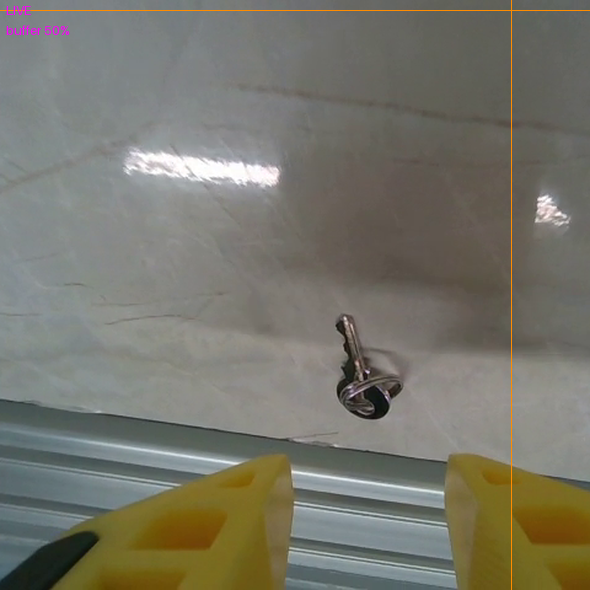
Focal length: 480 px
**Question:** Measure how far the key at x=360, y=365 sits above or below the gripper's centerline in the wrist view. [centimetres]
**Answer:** up by 0.7

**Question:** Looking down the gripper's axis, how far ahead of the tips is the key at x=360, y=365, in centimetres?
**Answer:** 2.8

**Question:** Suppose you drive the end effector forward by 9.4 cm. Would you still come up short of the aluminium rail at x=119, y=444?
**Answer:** No

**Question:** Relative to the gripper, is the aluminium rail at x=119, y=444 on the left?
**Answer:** Yes

